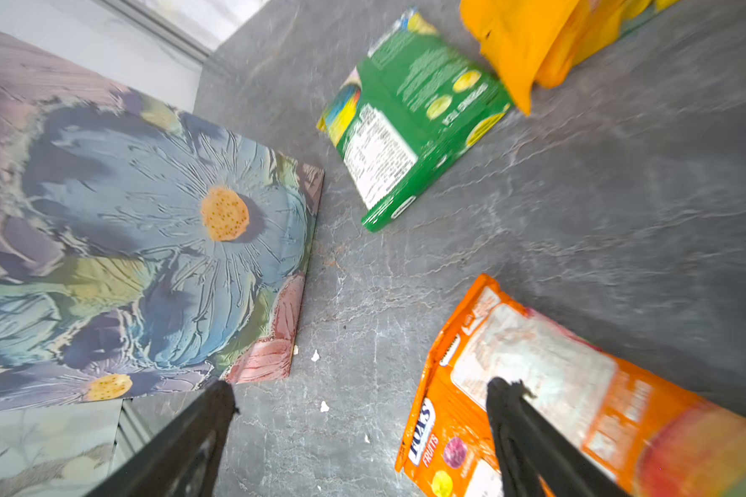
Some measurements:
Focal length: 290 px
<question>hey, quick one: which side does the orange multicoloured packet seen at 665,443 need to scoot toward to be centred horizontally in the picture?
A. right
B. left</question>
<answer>B. left</answer>
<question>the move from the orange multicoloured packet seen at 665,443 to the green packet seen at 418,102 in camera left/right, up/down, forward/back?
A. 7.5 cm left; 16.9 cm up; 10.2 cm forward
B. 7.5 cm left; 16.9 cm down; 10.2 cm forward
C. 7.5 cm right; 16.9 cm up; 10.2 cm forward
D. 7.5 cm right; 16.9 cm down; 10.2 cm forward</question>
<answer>A. 7.5 cm left; 16.9 cm up; 10.2 cm forward</answer>
